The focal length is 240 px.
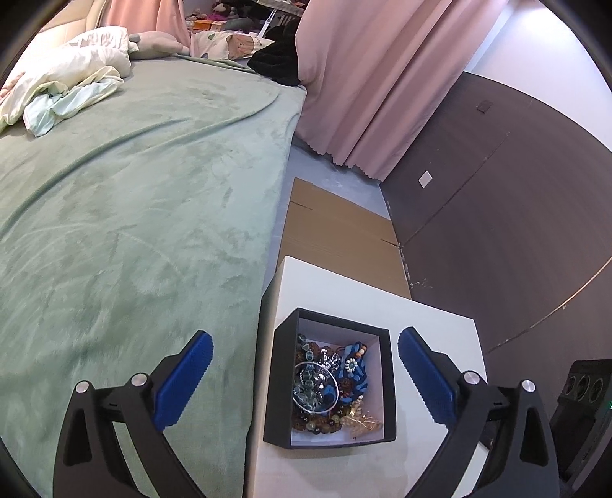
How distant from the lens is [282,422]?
140 millimetres

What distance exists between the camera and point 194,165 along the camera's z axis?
0.332 meters

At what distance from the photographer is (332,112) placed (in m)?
1.253

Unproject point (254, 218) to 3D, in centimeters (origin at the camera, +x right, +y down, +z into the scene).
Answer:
(-7.3, -6.3, 32.8)

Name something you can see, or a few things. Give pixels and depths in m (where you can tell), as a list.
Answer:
- black box (387, 387): 0.191 m
- clear bangle (297, 398)
- bed (134, 215): 0.232 m
- white table (344, 291): 0.312 m

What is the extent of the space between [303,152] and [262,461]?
1658 mm

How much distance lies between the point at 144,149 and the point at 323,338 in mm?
412

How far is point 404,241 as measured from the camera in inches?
49.86

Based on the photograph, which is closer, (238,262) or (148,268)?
(148,268)

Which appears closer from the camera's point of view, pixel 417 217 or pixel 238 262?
pixel 238 262

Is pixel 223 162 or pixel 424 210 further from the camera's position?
pixel 424 210

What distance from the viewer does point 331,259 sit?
1.007m

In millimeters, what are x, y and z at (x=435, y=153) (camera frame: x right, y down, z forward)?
(781, -660, 1153)

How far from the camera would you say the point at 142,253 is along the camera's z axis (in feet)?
0.697

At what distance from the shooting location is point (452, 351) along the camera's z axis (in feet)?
1.102

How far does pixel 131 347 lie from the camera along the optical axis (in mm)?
158

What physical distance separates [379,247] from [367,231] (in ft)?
0.363

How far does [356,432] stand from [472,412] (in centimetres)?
18.8
